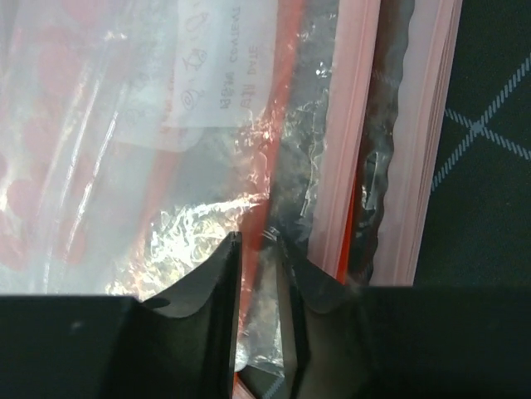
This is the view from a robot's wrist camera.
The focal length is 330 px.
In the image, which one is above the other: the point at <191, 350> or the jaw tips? the jaw tips
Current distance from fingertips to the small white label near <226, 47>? 8.6 cm
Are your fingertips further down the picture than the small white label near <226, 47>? yes
